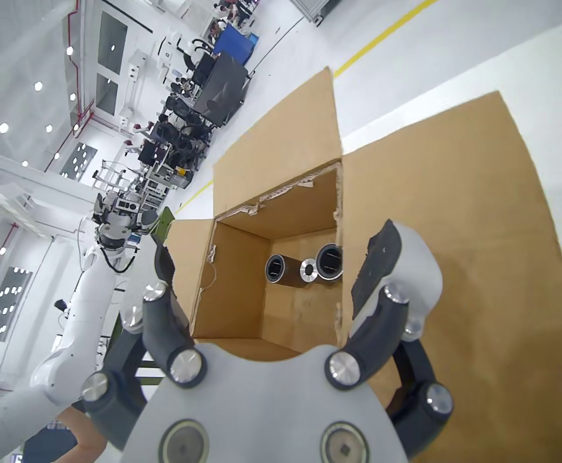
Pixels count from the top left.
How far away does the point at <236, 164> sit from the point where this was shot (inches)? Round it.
14 inches
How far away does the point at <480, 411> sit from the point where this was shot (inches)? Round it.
3 inches
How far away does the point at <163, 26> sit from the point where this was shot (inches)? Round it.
189 inches
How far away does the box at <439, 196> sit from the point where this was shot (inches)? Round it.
5 inches
